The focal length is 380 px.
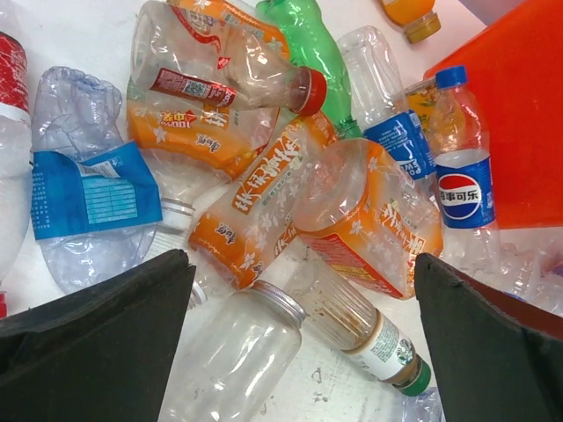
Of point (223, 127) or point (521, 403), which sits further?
point (223, 127)

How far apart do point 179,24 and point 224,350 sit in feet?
0.805

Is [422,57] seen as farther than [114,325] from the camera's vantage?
Yes

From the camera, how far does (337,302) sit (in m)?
0.329

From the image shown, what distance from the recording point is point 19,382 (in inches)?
2.62

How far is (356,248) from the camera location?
0.990ft

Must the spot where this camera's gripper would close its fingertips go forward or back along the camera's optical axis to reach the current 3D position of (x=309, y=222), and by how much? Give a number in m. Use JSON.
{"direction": "forward", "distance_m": 0.162}

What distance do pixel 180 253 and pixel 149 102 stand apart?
0.191 m

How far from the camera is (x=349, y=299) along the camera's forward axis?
0.336 meters

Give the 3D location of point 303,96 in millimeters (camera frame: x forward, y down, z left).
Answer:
(320, -96, -19)

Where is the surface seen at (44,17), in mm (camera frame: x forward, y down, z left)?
(317, -154, 187)

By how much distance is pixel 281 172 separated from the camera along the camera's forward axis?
12.97 inches

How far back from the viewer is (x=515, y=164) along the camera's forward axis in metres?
0.400

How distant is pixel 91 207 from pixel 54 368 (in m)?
0.236

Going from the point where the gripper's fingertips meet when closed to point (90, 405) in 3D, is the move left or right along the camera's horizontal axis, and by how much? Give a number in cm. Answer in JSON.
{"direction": "left", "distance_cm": 5.0}

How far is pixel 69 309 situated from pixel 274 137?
0.274 m

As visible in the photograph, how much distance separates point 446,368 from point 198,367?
0.254 meters

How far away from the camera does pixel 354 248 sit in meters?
0.301

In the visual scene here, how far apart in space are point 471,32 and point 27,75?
1.824 feet

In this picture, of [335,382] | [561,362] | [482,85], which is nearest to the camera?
[561,362]

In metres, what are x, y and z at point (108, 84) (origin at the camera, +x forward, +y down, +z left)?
(0.279, -0.089, 0.121)

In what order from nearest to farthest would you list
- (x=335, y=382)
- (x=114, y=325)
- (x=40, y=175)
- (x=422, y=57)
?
(x=114, y=325), (x=40, y=175), (x=335, y=382), (x=422, y=57)

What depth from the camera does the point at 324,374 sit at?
36.8 centimetres

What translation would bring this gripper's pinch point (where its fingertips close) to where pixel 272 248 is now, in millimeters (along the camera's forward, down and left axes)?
(180, 13, 15)

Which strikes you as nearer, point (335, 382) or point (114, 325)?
point (114, 325)

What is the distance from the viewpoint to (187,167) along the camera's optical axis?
12.15 inches

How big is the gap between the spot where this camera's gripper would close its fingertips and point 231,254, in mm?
159
